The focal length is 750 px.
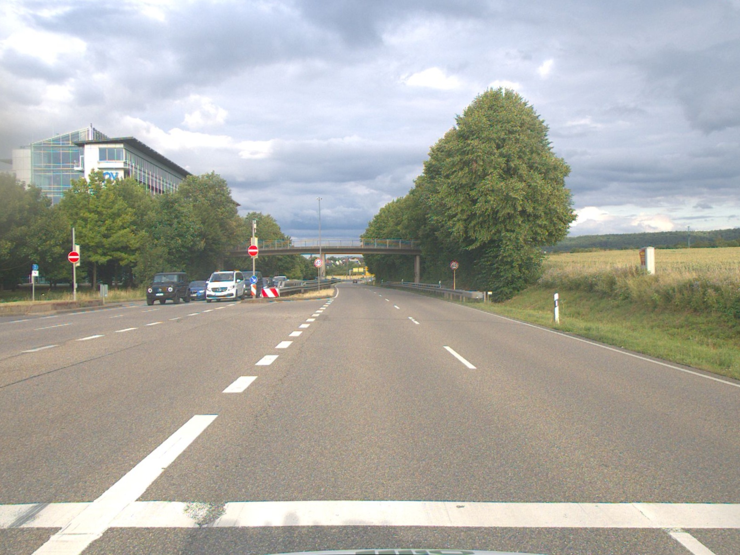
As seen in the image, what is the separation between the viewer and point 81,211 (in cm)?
7646

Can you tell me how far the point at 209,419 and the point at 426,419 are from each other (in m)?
2.32

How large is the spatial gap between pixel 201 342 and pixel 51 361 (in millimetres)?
4328

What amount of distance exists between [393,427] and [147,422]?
102 inches

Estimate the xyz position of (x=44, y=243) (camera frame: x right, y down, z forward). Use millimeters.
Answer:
(-25270, -2490, 58084)

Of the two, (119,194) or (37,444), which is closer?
(37,444)

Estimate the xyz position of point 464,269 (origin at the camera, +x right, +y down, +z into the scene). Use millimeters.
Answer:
(8505, -689, 66942)

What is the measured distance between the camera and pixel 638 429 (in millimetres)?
7555

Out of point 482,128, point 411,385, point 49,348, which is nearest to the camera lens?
point 411,385

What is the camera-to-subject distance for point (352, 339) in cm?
1821

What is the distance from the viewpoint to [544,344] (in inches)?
675

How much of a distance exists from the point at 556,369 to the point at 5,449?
8645 mm

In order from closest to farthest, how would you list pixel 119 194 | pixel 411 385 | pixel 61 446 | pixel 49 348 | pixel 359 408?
pixel 61 446 < pixel 359 408 < pixel 411 385 < pixel 49 348 < pixel 119 194

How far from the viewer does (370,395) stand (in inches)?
384

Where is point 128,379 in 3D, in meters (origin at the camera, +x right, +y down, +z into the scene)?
(-3.55, 1.43, 11.03)

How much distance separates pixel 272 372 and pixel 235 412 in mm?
3517

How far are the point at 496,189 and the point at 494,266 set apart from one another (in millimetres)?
4728

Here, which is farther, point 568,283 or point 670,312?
point 568,283

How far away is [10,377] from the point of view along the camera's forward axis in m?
11.4

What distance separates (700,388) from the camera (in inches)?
411

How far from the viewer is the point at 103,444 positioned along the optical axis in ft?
22.7

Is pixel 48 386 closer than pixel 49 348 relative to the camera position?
Yes

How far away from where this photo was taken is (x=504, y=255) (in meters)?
46.9
